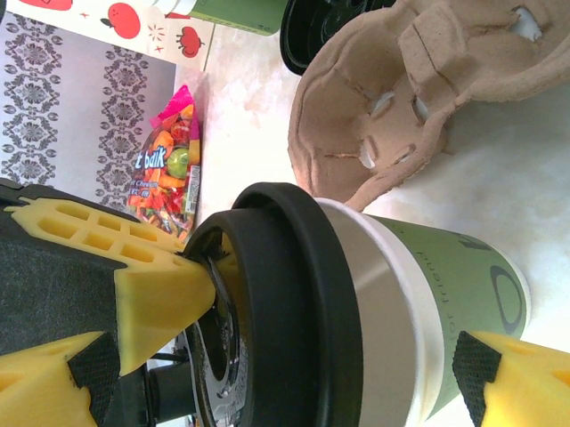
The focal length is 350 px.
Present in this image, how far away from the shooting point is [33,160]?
0.565 m

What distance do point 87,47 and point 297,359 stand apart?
0.679 meters

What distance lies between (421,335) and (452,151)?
134 mm

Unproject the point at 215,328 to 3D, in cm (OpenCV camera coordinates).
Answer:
(-2.4, 3.8, 11.8)

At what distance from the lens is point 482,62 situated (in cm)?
15.0

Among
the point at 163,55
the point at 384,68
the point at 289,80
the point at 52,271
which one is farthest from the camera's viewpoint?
the point at 163,55

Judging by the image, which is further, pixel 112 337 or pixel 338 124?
pixel 338 124

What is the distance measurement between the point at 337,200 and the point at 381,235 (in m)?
0.111

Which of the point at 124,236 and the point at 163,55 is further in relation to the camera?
the point at 163,55

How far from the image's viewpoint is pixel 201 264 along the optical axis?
12.2 cm

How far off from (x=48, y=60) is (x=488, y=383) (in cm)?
69.8

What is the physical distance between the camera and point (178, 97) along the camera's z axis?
1.585ft

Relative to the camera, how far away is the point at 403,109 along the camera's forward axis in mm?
220

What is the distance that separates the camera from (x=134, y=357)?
0.104 m

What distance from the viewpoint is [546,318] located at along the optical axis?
156 millimetres

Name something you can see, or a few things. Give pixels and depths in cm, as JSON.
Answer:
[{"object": "takeout coffee", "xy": [356, 321], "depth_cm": 7.8}, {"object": "candy bag", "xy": [170, 170], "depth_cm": 47.7}]

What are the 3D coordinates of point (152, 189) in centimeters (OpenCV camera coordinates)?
(-18.8, -4.0, 49.7)

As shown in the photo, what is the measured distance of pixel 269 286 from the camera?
0.262 ft
